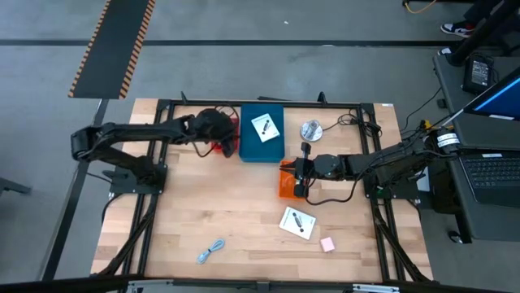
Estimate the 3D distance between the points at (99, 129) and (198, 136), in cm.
27.6
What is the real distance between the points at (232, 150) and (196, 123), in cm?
15.3
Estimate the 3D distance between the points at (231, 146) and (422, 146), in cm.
55.7
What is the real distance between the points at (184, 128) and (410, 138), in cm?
65.3
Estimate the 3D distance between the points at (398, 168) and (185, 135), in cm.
69.8
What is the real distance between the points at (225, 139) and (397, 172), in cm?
59.4
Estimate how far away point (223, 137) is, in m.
0.91
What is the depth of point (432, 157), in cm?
69.4
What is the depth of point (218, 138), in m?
0.89
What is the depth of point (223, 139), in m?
0.91
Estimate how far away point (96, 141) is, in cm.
72.3
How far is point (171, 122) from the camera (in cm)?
79.0
